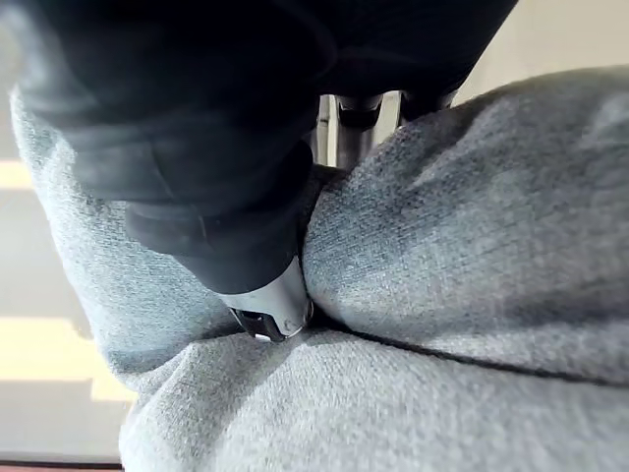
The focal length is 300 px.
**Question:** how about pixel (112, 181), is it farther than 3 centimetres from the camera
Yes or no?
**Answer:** yes

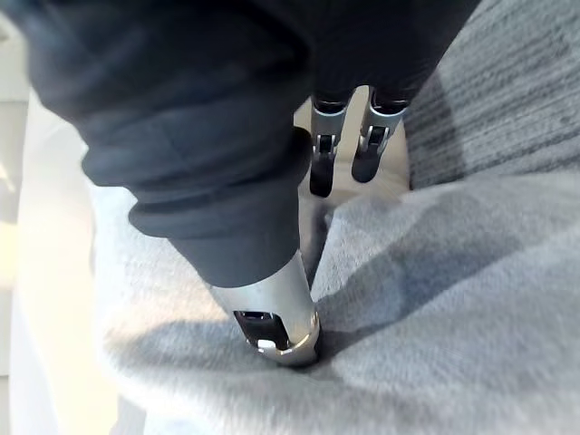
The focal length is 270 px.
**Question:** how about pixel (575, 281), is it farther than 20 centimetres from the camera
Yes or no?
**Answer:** no

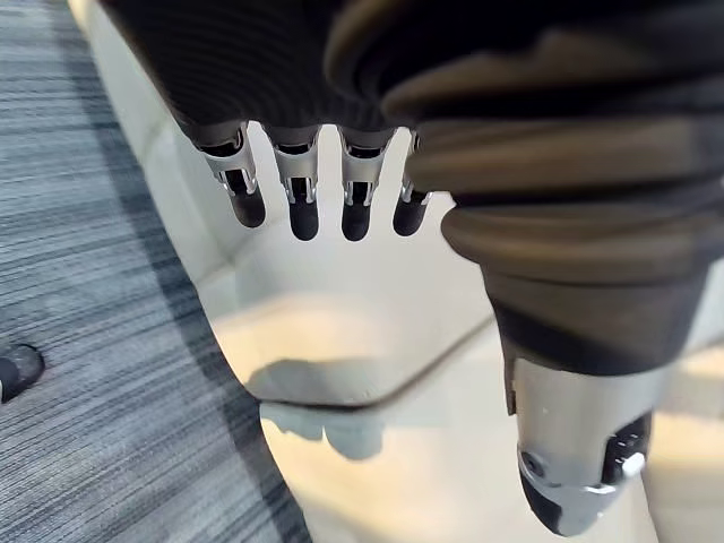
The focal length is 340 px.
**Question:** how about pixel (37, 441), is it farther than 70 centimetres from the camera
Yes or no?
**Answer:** no

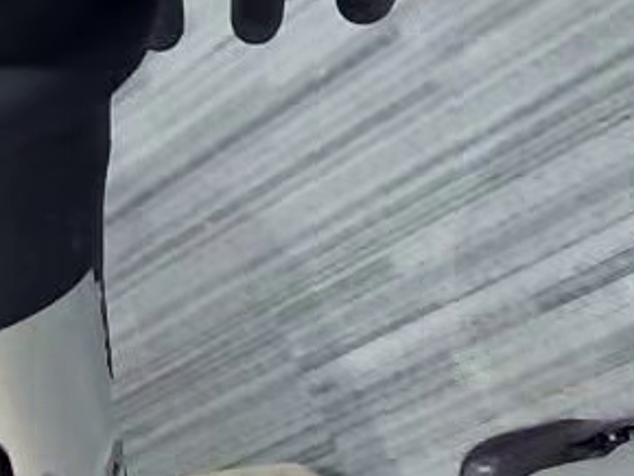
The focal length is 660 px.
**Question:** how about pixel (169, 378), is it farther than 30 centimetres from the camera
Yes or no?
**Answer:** yes

